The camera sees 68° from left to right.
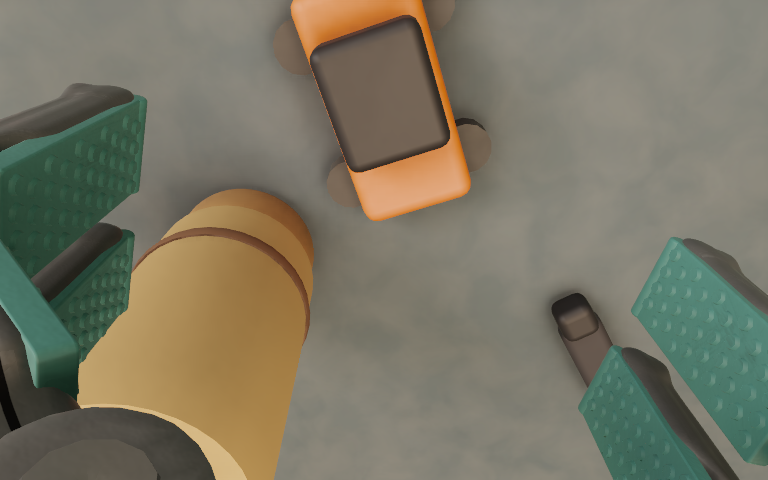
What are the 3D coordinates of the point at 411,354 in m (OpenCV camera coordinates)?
(0.024, 0.100, 0.501)

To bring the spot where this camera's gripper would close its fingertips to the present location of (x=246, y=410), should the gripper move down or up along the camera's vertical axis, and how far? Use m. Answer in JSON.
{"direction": "down", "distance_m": 0.066}

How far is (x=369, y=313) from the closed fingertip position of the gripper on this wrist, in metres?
0.358

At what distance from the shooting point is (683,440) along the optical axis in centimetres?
11.0

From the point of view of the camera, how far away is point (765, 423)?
0.297 ft

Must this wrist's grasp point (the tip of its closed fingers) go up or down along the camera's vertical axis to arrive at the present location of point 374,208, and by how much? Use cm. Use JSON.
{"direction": "up", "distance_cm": 2.9}

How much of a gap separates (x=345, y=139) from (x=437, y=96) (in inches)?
2.40

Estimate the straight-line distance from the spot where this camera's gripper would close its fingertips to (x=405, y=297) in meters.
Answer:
0.350

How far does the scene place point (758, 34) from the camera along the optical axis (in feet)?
1.271

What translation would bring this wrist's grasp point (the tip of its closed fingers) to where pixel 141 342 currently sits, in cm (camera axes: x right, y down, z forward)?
(-10.5, 3.7, 11.5)

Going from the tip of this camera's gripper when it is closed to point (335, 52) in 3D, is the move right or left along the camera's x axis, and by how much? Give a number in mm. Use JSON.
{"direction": "left", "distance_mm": 29}

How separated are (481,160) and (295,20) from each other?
156 millimetres

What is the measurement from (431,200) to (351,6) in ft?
0.451

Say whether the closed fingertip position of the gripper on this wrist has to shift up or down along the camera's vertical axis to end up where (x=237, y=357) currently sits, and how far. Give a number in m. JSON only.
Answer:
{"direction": "down", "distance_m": 0.046}

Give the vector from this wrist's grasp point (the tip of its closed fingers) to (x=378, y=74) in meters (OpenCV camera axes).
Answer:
(-0.005, -0.103, 0.202)

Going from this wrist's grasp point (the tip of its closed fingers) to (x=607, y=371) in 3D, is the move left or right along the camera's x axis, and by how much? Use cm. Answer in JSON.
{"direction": "right", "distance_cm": 5.2}

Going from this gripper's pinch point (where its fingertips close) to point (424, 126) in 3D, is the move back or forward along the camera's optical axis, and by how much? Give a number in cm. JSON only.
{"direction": "forward", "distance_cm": 21.5}

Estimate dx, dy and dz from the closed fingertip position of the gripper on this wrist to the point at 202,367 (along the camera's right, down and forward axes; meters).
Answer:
(-0.078, 0.047, 0.113)

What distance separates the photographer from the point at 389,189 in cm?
39.8

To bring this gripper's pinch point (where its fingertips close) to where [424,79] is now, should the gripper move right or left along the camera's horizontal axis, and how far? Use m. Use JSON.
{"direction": "right", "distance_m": 0.022}
